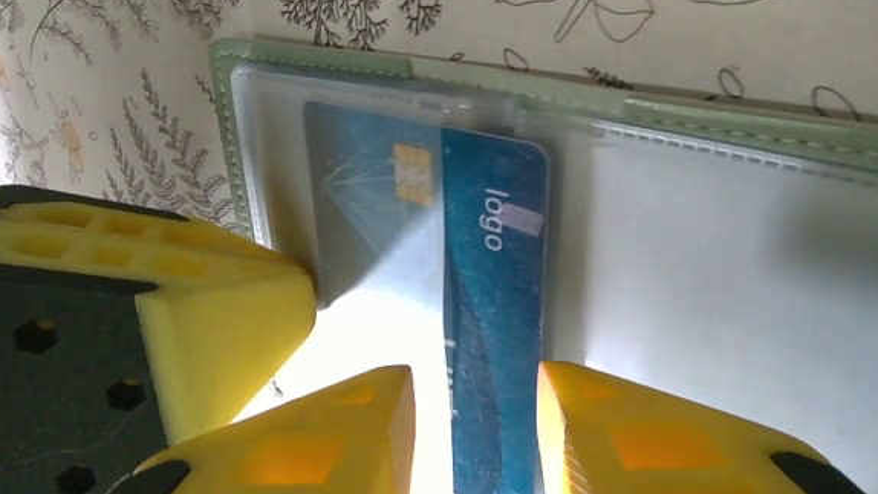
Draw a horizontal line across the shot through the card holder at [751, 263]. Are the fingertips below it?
yes

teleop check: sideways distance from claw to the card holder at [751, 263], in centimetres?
right by 3.9

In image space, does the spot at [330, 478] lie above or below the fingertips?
below

